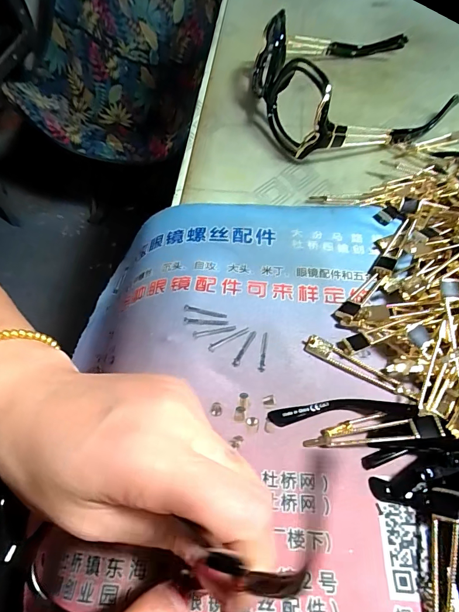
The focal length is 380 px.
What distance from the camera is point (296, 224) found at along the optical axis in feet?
0.873

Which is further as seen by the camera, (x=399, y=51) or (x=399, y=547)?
(x=399, y=51)

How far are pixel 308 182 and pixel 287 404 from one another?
183 mm

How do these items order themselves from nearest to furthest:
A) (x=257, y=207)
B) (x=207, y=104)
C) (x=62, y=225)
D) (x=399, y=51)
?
(x=257, y=207)
(x=207, y=104)
(x=399, y=51)
(x=62, y=225)

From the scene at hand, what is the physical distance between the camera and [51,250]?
1248mm

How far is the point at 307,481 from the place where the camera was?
0.188 meters

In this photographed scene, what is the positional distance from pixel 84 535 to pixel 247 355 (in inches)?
4.56

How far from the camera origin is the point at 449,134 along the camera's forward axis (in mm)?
327

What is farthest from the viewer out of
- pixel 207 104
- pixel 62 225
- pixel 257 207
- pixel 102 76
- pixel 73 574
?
pixel 62 225

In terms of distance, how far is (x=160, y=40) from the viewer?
110.4 centimetres

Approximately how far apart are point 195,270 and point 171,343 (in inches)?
2.12

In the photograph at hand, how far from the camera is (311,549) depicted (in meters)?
0.173

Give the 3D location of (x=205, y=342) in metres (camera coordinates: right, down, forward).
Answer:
(-0.014, 0.021, 0.218)

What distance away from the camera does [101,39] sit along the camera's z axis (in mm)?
1049

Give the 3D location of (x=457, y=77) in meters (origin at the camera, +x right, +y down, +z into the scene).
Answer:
(0.224, -0.225, 0.375)

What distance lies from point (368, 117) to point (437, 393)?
26.5 cm

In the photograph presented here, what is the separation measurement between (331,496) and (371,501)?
0.019 metres

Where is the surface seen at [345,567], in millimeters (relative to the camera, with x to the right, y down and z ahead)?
(52, 117, 169)

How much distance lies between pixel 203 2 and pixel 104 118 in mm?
423

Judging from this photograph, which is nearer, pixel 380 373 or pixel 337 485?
pixel 337 485

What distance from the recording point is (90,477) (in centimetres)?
12.9

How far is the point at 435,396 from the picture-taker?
0.197 metres

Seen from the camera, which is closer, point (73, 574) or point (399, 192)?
point (73, 574)
